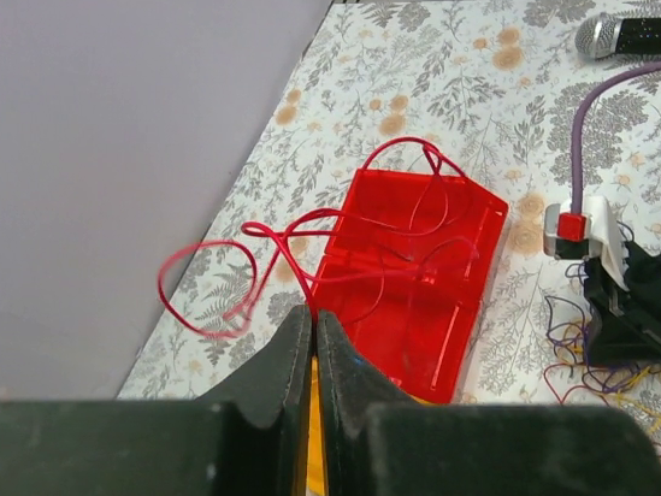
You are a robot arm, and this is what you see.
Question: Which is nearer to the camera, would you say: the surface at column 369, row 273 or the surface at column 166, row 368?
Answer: the surface at column 369, row 273

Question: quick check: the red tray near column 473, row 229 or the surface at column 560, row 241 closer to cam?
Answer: the surface at column 560, row 241

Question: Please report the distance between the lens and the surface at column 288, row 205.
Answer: 0.724 metres

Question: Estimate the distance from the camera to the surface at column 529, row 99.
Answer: 0.629 metres

